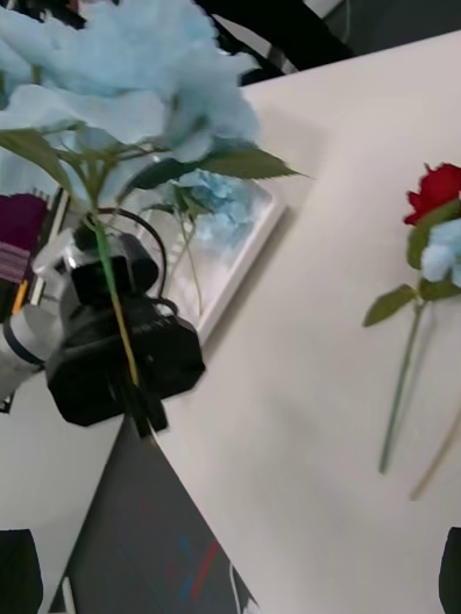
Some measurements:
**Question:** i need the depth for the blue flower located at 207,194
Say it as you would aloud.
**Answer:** Seventy-five centimetres.

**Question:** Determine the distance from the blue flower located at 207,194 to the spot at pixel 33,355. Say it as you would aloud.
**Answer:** Thirty-nine centimetres.

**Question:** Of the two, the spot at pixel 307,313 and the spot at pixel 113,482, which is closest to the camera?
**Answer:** The spot at pixel 307,313.

